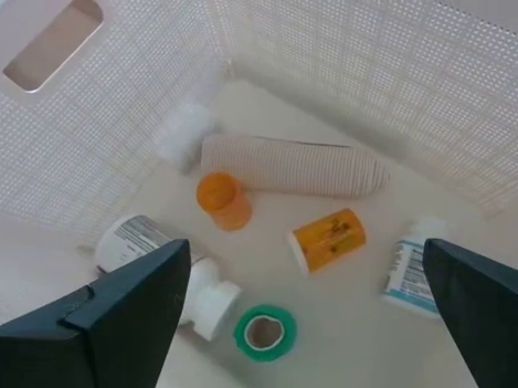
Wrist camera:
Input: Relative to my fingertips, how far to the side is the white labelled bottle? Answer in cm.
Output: 13.8 cm to the left
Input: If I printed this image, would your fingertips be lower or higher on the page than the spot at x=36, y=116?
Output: lower
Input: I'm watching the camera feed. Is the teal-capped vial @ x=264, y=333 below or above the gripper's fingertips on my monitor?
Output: below
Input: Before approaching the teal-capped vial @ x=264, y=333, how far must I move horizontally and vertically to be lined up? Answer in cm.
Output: 2.8 cm to the left; 16.9 cm down
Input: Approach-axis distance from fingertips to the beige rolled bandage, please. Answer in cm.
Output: 26.3 cm
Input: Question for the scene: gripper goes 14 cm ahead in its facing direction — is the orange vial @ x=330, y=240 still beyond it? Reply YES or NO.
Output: YES
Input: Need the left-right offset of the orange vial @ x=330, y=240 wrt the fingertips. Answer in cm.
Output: 3.3 cm to the right
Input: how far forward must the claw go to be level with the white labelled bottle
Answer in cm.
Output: 18.0 cm
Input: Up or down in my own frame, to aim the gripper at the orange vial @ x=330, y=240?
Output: down
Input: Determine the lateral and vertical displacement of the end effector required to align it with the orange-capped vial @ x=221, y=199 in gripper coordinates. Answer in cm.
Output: 7.1 cm to the left; 6.6 cm down
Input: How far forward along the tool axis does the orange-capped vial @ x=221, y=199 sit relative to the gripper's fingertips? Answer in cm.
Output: 22.7 cm
